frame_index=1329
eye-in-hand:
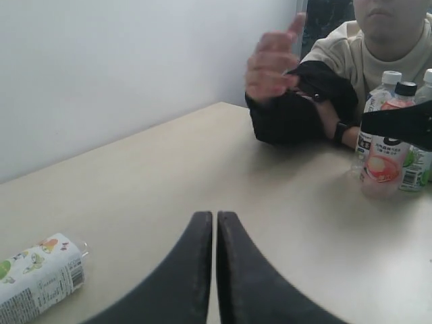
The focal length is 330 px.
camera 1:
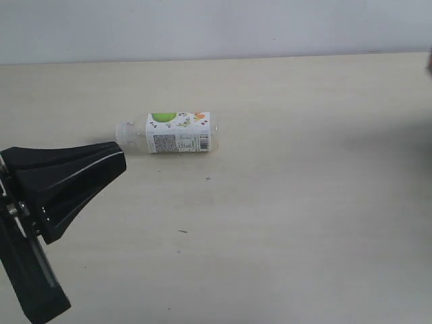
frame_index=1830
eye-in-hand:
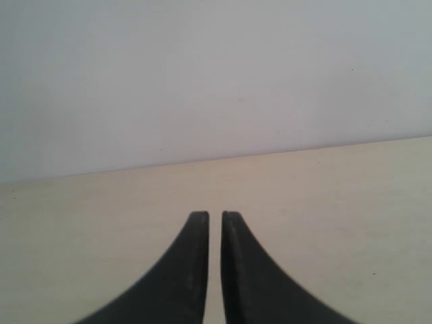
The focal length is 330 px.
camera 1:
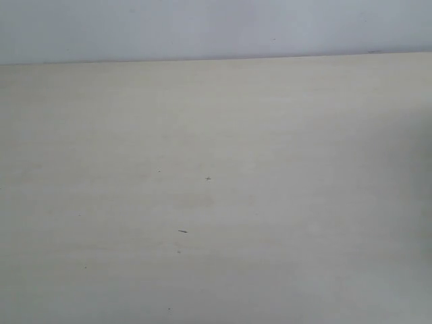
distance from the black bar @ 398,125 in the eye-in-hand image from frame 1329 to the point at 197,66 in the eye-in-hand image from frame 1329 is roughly 66.9 cm
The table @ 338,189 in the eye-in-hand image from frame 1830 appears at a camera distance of 56.9 cm.
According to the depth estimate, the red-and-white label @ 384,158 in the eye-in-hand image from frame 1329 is 57.7 cm from the camera.
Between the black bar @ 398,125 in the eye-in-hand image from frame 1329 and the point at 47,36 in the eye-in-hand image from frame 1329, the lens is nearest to the black bar @ 398,125 in the eye-in-hand image from frame 1329.
